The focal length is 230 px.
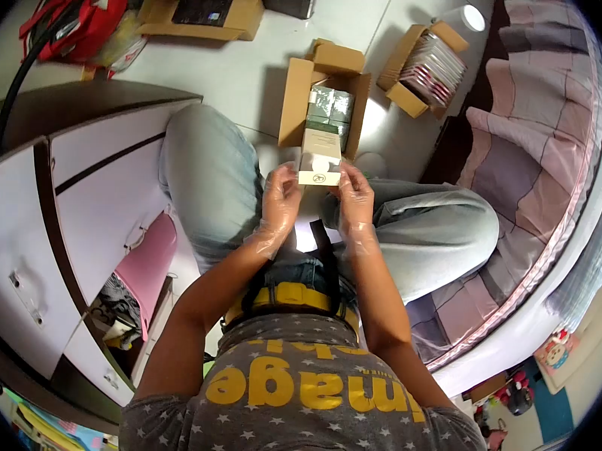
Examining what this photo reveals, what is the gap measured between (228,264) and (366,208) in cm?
24.6

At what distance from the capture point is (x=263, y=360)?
0.194m

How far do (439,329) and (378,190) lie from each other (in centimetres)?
33.5

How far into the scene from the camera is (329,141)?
417 millimetres

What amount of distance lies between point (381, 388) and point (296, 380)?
8.6cm

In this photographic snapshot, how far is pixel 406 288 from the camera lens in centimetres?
38.2

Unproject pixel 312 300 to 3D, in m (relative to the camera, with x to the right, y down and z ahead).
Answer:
(0.019, 0.126, 0.376)

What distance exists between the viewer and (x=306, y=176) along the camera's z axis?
1.203 ft

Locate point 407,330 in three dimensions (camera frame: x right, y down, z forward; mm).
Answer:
(181, 178, 332)

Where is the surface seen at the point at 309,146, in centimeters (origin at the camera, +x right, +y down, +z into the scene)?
(1.6, -14.2, 39.5)

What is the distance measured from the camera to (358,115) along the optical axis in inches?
16.86

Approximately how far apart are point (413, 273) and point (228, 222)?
0.342 metres

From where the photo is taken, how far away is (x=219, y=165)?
0.369 meters

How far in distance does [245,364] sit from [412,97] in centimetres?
59.6

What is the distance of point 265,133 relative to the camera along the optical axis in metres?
0.604

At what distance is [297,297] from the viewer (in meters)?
0.373

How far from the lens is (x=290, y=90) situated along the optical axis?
1.369ft
